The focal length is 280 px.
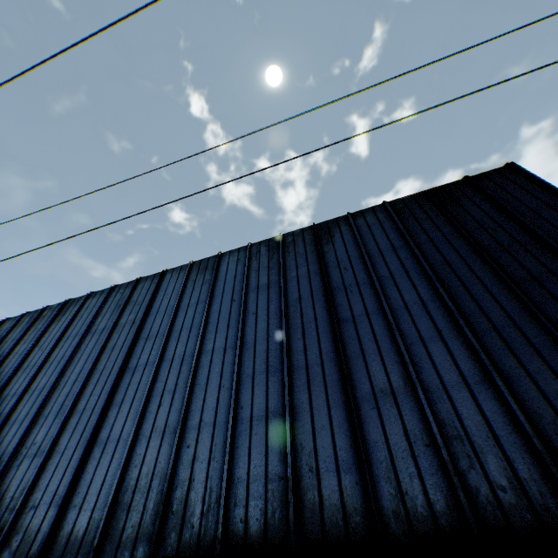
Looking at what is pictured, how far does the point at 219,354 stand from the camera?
8430mm

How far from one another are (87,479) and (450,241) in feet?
38.9

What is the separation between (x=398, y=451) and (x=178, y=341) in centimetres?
713

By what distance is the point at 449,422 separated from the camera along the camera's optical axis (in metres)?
5.33

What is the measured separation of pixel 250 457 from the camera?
6.10 m

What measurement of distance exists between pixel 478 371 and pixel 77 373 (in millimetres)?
12260

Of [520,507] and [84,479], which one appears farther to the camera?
[84,479]

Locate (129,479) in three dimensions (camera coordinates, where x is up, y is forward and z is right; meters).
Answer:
(-4.80, 6.66, -3.57)

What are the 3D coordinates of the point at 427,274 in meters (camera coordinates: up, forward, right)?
(0.14, 7.89, 4.20)

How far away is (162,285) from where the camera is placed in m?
12.2

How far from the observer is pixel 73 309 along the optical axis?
13445 millimetres

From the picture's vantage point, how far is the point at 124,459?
6.96 metres

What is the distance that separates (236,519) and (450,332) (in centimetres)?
600

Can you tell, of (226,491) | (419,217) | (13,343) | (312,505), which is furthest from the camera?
(13,343)

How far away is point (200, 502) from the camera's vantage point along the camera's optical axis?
5816mm

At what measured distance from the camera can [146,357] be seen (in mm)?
9406

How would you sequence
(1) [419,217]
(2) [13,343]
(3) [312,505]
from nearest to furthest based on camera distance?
(3) [312,505], (1) [419,217], (2) [13,343]

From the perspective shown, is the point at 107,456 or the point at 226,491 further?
the point at 107,456

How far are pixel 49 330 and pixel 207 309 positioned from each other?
28.3 ft

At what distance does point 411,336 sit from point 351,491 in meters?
3.55

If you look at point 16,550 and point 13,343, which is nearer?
point 16,550

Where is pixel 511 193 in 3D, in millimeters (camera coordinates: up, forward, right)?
(2730, 8961, 7463)

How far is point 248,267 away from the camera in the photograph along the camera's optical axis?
10984 millimetres
